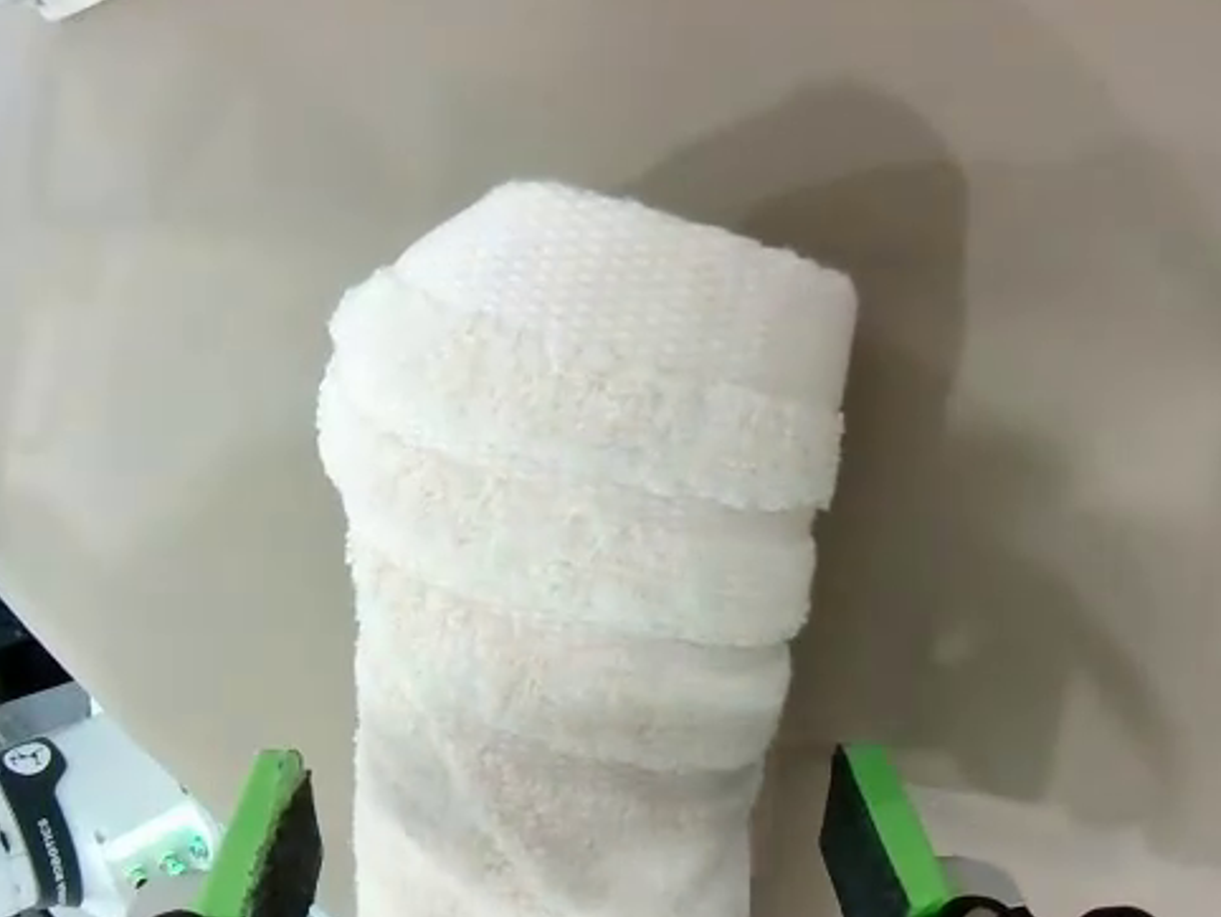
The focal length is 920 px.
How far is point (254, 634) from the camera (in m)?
0.276
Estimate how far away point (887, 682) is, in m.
0.154
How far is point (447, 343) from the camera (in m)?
0.114
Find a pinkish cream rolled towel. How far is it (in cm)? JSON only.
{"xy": [588, 591], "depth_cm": 11.5}
